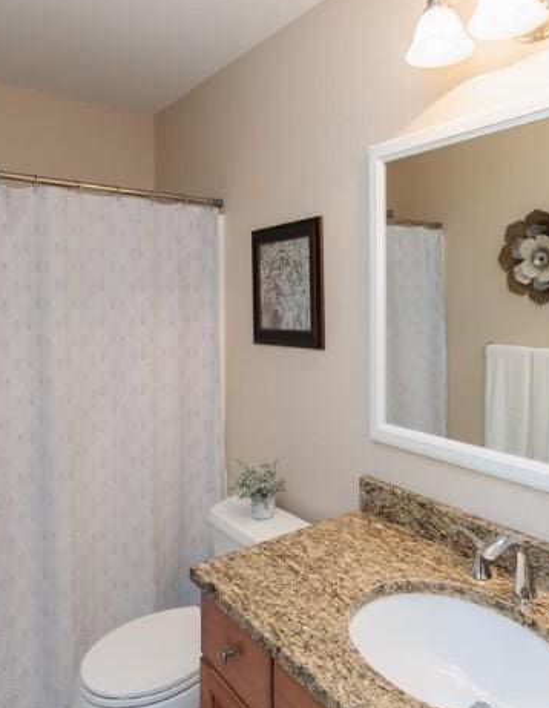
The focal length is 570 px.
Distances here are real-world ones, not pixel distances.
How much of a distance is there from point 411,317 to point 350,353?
9.5 inches

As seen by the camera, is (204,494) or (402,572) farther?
(204,494)

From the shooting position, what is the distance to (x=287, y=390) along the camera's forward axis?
1.94 meters

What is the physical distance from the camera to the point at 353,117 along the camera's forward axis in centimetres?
160

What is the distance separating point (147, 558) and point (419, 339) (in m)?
1.40

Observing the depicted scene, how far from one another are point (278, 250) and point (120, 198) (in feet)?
2.12

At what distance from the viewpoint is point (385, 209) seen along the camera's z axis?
1.51 meters

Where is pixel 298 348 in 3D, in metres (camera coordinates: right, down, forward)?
(0.08, -0.01, 1.87)

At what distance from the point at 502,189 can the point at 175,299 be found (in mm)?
1361

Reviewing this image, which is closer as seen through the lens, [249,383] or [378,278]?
[378,278]

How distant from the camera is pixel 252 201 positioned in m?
2.10

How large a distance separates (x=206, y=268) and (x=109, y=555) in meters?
1.14

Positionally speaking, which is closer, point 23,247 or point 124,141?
point 23,247

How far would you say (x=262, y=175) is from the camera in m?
2.03

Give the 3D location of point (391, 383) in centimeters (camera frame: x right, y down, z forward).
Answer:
(32, 8, 151)

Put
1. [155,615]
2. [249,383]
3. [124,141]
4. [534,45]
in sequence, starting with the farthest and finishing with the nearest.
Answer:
[124,141] → [249,383] → [155,615] → [534,45]

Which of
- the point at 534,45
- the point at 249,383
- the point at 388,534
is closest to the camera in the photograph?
the point at 534,45

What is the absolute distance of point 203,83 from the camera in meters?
2.40

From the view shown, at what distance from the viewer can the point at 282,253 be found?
1.90 m

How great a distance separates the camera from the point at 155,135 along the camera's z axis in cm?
287

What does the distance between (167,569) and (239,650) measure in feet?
4.11

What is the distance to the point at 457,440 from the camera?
1.31m

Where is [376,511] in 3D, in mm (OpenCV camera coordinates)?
(278, 427, 1488)
